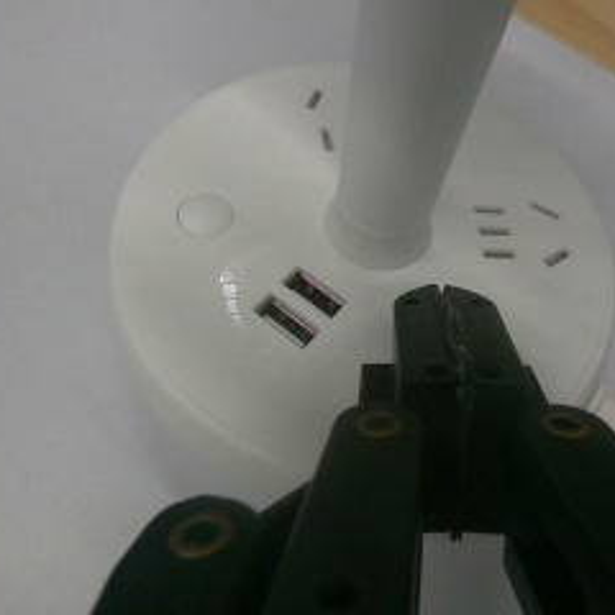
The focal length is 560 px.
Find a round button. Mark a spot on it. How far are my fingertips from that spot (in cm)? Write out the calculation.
Where the fingertips would meet: at (427, 339), depth ≈ 11.2 cm
Round button: at (206, 211), depth ≈ 12.3 cm
Ahead = object depth - fingertip depth = 12.3 - 11.2 = 1.1 cm
Right of the fingertips ≈ -4.8 cm
Down from the fingertips ≈ -2.8 cm
Total distance = √(ahead² + right² + down²) = √(1.1² + (-4.8)² + (-2.8)²) = 5.7 cm
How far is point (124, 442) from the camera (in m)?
0.125
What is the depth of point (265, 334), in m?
0.111
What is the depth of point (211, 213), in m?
0.123
